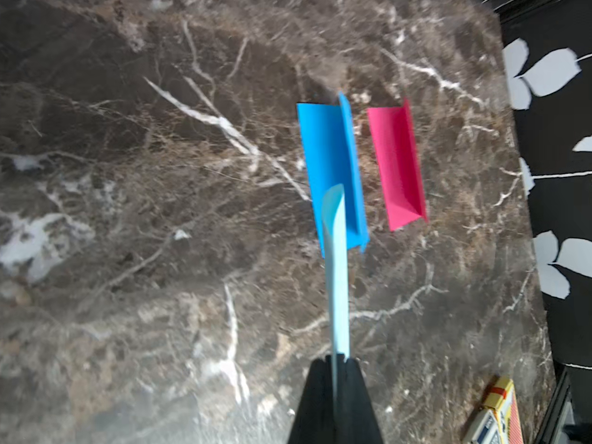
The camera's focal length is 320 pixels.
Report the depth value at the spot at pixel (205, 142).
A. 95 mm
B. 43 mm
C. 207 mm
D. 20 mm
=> C.
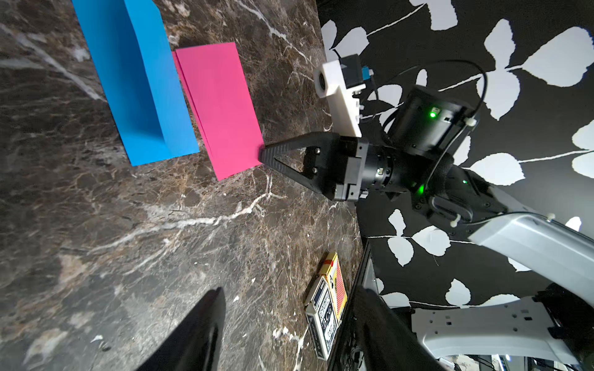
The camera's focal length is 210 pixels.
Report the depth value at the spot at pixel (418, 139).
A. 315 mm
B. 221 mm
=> B.
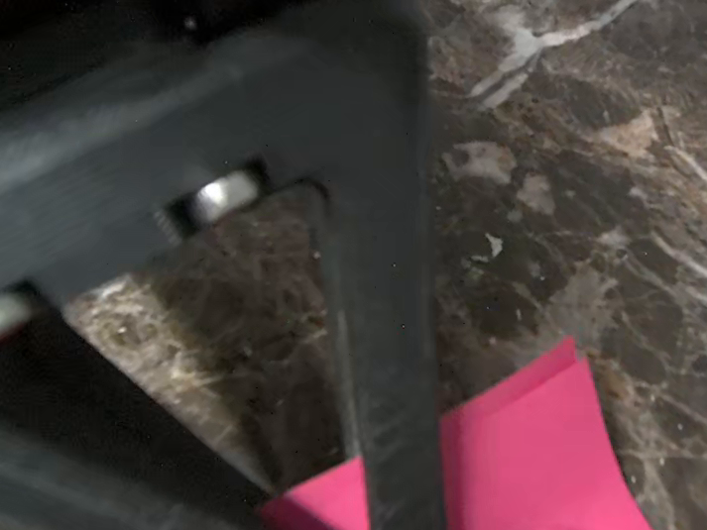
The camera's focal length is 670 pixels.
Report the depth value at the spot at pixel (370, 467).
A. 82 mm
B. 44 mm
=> A.
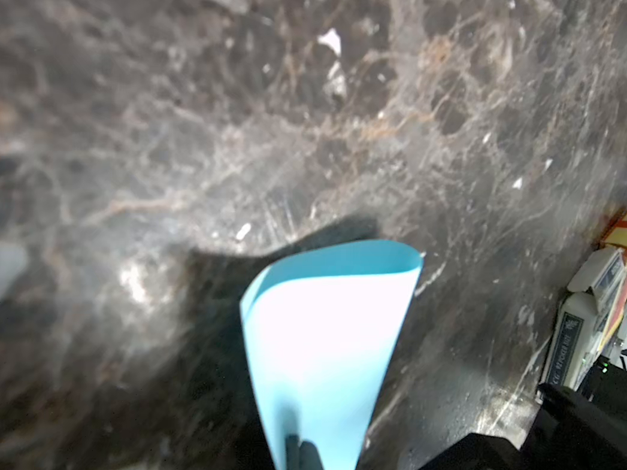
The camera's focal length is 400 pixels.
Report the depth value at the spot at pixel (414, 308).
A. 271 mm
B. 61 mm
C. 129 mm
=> C.
